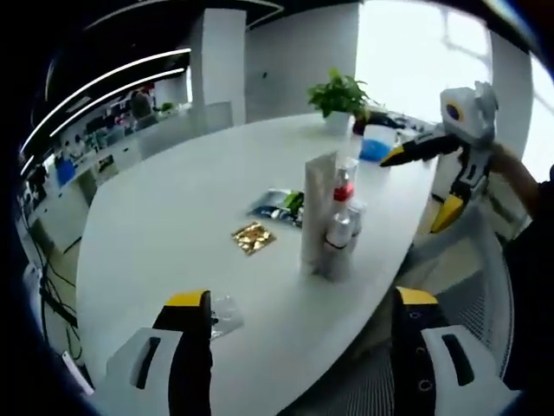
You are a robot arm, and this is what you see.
Find which of the round white table seen at <173, 208> and the potted plant seen at <337, 95> lies farther from the camera.

the potted plant

Edge to edge, how wide is the gold sachet seen at <252, 237>?

2.5 in

What's the camera's distance to the red collar seen at <345, 186>?

9.1 in

Please tell me whether the tall white tube seen at <317, 208> or the gold sachet seen at <252, 237> is farther from the camera.

the gold sachet

